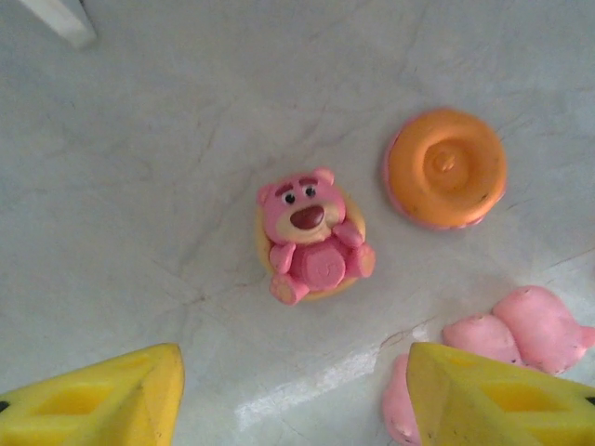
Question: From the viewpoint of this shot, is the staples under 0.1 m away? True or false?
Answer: No staples in view

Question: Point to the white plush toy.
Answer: No white plush toy in this image

Question: In terms of distance to the camera, which is greater: point [119, 364] or the pink bear-faced cupcake toy?
Answer: pink bear-faced cupcake toy

Question: Point to an orange disc, then give the depth in metres.
Answer: [445, 166], 0.174 m

